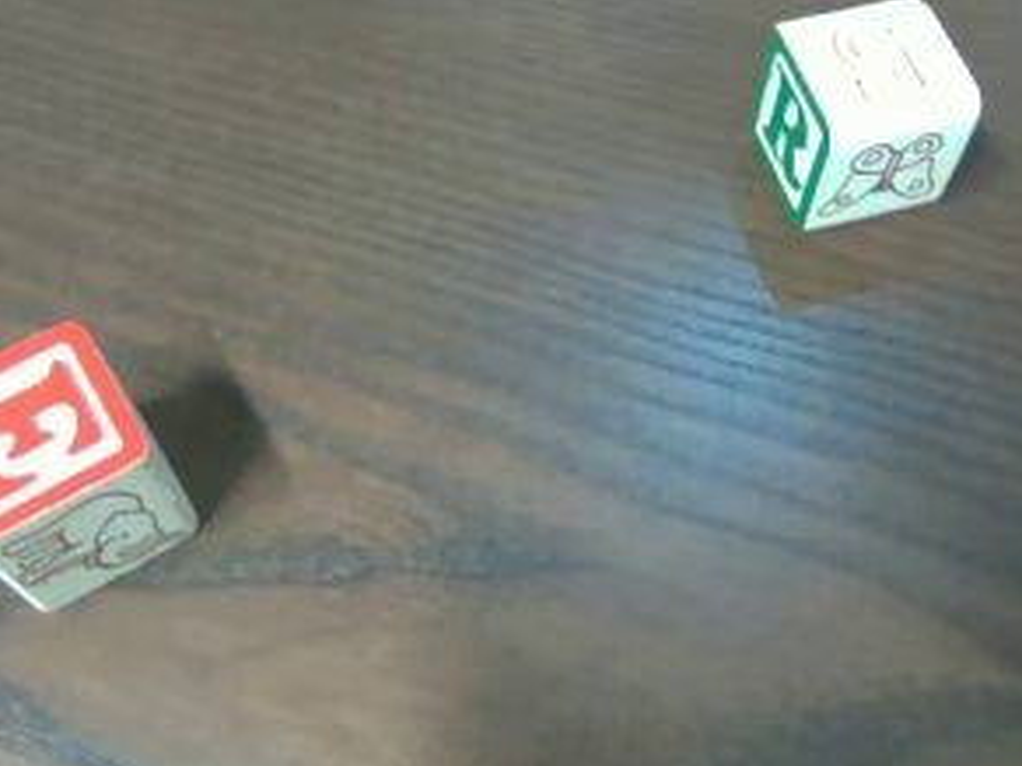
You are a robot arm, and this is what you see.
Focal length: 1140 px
Operator: For a two-finger grasp, how wide is the white cube at <873, 103>? In mm, please. Answer in JSON.
Robot: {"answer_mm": 42}
Operator: How far away from the viewer does the white cube at <873, 103> sit? In mm, please. Answer in JSON.
Robot: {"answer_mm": 207}
